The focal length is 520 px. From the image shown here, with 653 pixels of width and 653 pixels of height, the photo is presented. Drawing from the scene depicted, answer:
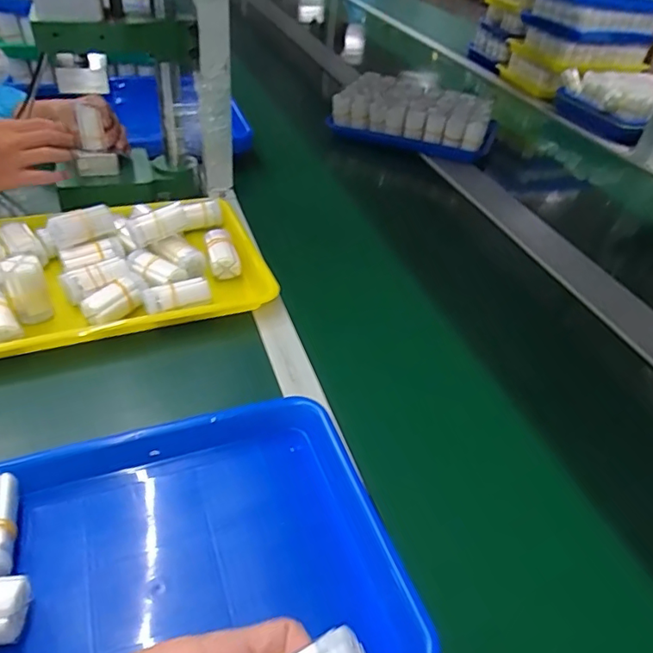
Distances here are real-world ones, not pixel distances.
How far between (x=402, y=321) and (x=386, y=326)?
51 millimetres

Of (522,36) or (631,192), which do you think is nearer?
(631,192)

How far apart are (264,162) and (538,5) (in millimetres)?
951

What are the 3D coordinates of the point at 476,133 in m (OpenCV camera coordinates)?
(0.289, -0.372, 1.009)

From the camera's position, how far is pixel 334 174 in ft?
3.742

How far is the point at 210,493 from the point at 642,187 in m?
1.256

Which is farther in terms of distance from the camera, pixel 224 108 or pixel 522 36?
pixel 522 36

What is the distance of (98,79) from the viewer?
0.671m

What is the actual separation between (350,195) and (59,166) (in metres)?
0.663

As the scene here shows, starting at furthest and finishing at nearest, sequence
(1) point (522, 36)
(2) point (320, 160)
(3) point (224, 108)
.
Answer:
(1) point (522, 36) → (2) point (320, 160) → (3) point (224, 108)

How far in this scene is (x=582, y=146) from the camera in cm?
135.4

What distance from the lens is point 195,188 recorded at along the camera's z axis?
2.664ft

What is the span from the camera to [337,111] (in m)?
1.059

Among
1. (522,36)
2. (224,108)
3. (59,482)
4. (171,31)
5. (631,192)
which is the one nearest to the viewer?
(59,482)

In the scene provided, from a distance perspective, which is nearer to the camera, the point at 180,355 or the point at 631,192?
the point at 180,355

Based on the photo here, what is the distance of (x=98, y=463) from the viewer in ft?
1.401

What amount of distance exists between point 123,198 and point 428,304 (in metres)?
0.789

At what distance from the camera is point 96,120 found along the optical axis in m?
0.711

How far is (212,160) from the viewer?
79.1 centimetres

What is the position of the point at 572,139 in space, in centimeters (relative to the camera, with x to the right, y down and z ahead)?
(65.2, -49.7, 138.9)

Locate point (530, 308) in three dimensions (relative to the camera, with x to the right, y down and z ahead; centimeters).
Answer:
(48.2, -4.2, 124.0)

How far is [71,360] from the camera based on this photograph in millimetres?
540

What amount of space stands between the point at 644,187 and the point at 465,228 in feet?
1.489
